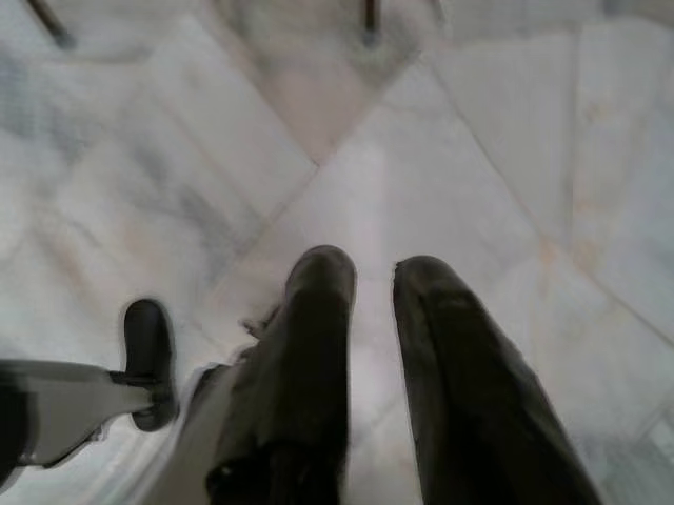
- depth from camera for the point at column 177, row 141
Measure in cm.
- approximately 64.8 cm
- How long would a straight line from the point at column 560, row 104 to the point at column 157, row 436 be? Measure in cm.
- approximately 82.4 cm
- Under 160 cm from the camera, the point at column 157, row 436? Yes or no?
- yes
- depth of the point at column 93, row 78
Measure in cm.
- approximately 64.3 cm
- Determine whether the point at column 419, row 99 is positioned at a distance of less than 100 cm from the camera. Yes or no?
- yes
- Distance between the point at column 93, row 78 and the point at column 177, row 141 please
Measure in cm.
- approximately 15.8 cm
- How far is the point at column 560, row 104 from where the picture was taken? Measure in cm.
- approximately 67.7 cm
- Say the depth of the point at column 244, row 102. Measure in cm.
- approximately 65.2 cm
